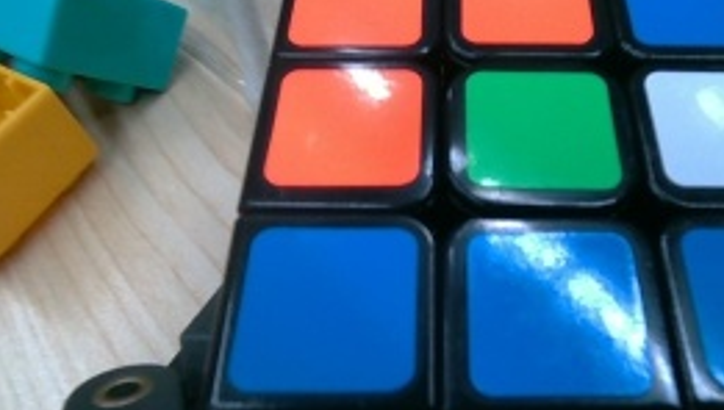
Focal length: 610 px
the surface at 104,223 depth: 12.7 centimetres
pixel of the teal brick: 40,15
